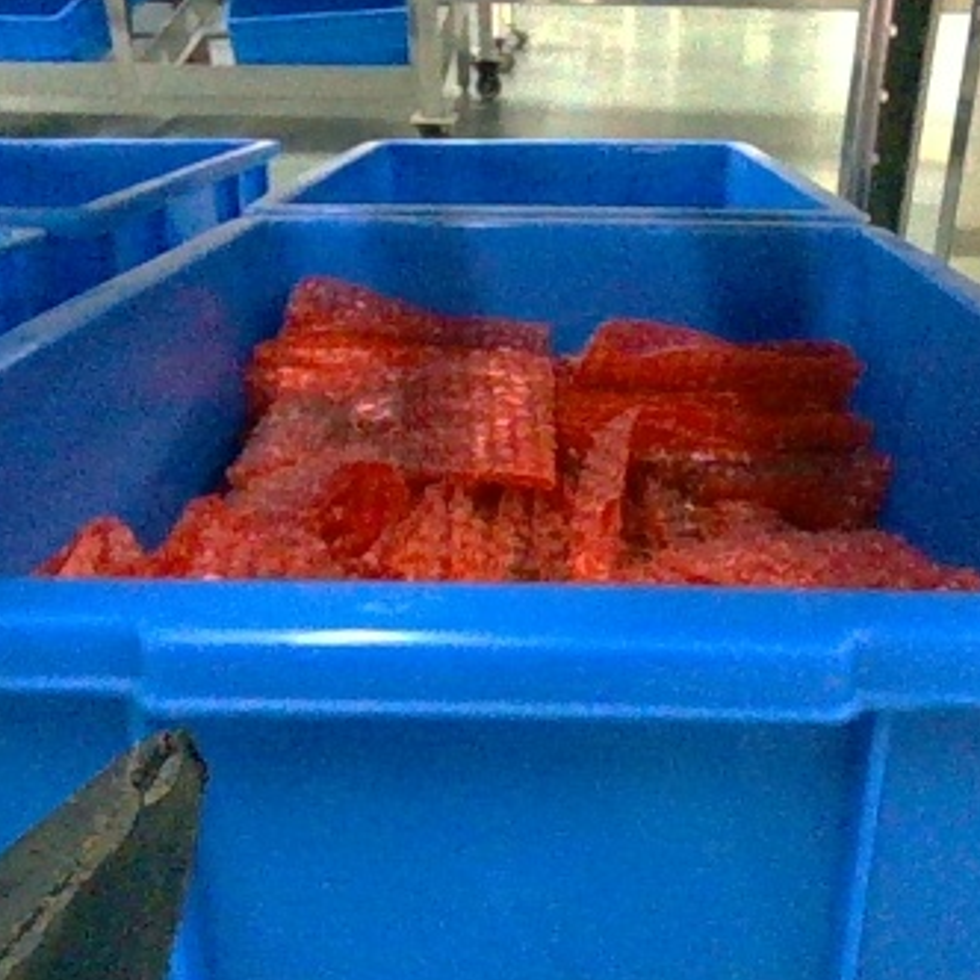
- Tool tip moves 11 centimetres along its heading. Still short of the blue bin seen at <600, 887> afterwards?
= No.
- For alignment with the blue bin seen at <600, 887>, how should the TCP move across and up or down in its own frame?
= 0.4 centimetres left; 10.8 centimetres down.
